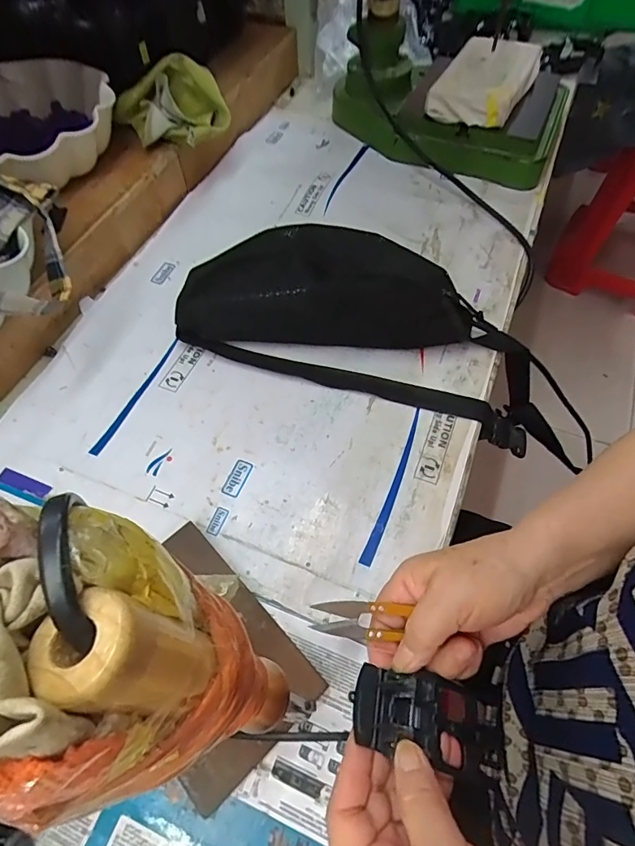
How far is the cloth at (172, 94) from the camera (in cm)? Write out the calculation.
Opposite edges: (113, 112), (230, 112)
True size ~ 13.8 cm
Apparent size = 230 - 113 = 117 px
Focal length ~ 450 px
Depth = focal length * true size / apparent size = 450 * 13.8 / 117 = 53.1 cm
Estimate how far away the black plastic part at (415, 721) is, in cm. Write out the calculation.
Opposite edges: (352, 696), (498, 740)
True size ~ 8.7 cm
Apparent size = sqrt((498 - 352)**2 + (740 - 696)**2) = 152 px
Depth = focal length * true size / apparent size = 450 * 8.7 / 152 = 25.8 cm
